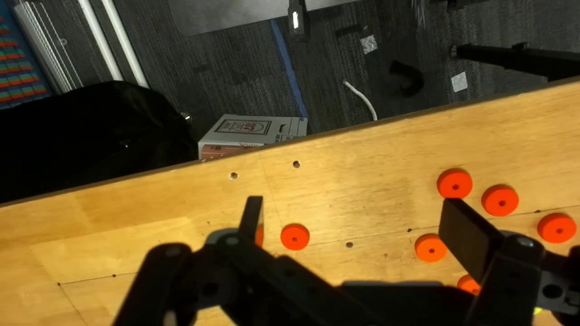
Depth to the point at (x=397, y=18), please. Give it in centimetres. 111.3cm
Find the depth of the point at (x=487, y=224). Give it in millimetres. 130mm
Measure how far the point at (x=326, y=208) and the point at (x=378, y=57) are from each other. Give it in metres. 0.900m
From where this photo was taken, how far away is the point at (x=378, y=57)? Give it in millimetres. 1165mm
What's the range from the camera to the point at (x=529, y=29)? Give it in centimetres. 108.0cm
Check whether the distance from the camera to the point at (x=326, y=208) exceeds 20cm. yes
